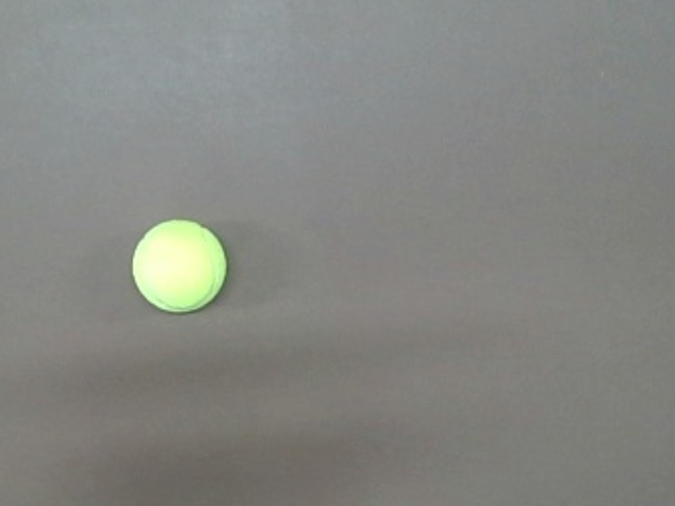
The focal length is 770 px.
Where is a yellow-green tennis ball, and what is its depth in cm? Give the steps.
Position in the image: (179, 260)
Edge pixels: (134, 266), (225, 266)
Span in pixels = 225 - 134 = 91 px
Real span ≈ 6.4 cm
Depth = focal length * real span / span in pixels = 770 * 6.4 / 91 = 54.2 cm
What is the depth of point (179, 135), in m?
0.56
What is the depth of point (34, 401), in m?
0.60
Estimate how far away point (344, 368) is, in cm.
59.9
